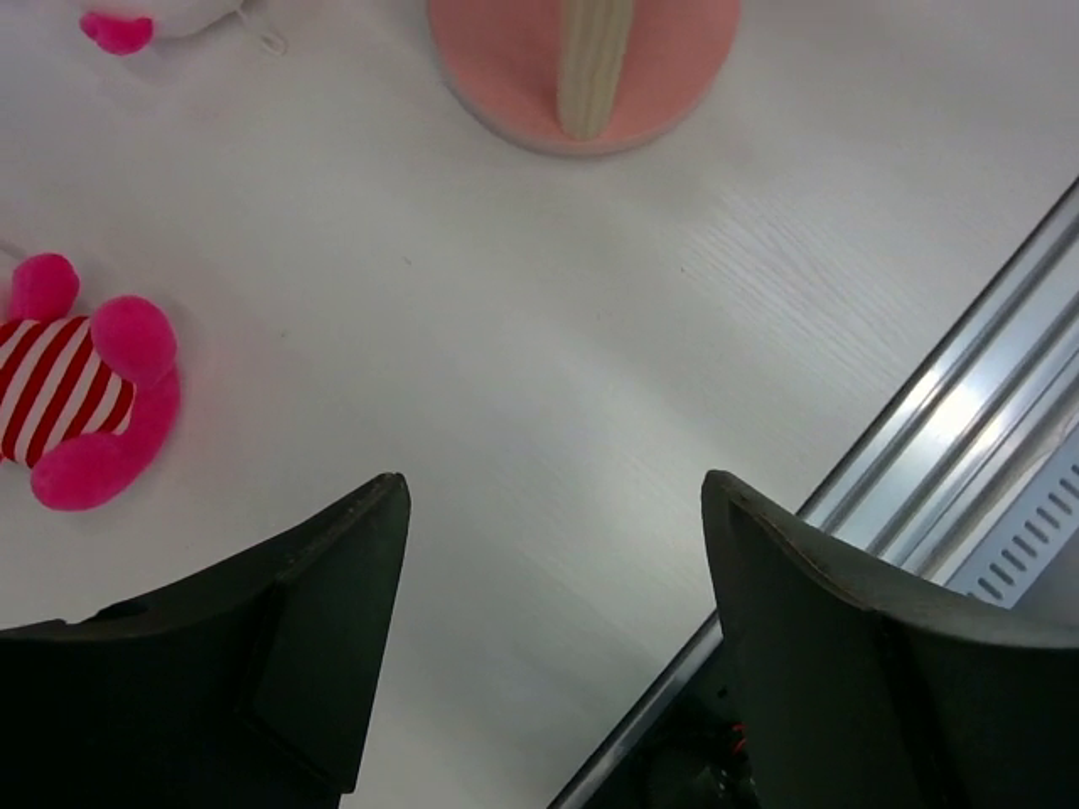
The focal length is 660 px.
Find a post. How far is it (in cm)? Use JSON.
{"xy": [597, 26], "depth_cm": 26.3}
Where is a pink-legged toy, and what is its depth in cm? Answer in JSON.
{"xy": [88, 383], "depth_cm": 33.3}
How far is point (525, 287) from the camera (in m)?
0.391
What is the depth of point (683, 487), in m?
0.389
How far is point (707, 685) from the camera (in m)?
0.384
